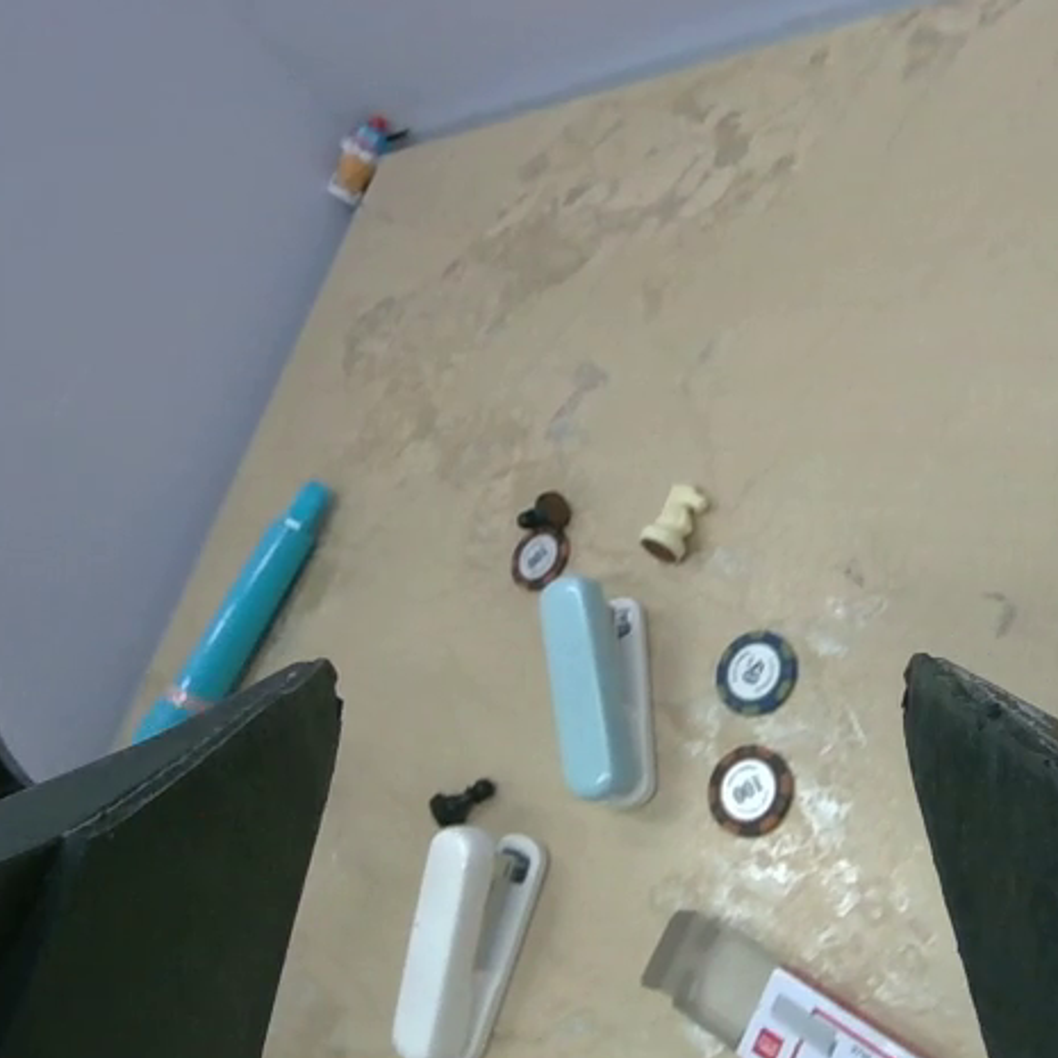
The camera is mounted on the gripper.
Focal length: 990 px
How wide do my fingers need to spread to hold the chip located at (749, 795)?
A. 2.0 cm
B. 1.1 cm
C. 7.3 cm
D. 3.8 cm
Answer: D
